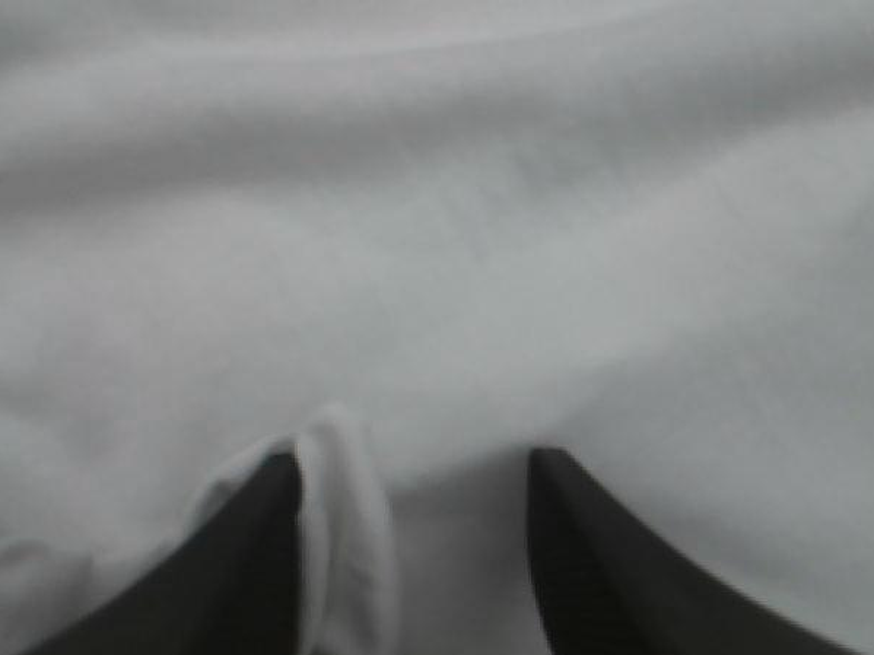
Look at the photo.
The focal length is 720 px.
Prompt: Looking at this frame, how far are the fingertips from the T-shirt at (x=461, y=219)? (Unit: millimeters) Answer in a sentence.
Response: The T-shirt at (x=461, y=219) is located 52 millimeters from the end effector's fingertips.

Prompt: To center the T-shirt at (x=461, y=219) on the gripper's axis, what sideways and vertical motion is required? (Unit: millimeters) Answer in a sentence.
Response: Aligning the claw with the T-shirt at (x=461, y=219) in the tool frame takes 8 millimeters right and 41 millimeters up.

